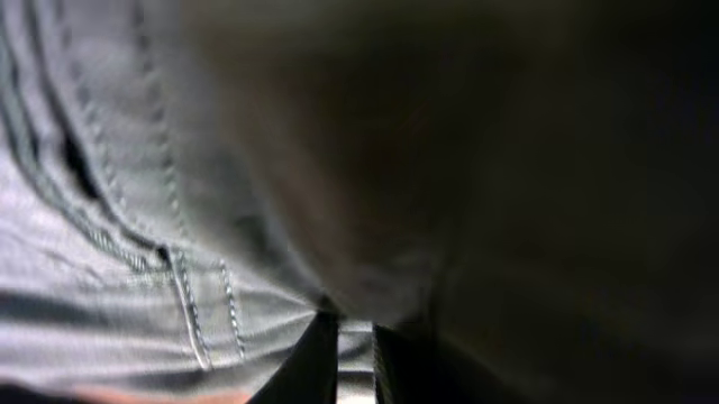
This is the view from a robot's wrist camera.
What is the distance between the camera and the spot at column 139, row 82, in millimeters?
77 millimeters
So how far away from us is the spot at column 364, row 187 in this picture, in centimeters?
8.2 centimeters
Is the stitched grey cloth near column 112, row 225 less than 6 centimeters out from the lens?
No
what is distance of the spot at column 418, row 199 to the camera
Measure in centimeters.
8.1 centimeters
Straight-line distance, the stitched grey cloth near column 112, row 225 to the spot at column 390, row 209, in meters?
0.074 meters
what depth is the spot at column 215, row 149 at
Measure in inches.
3.3 inches
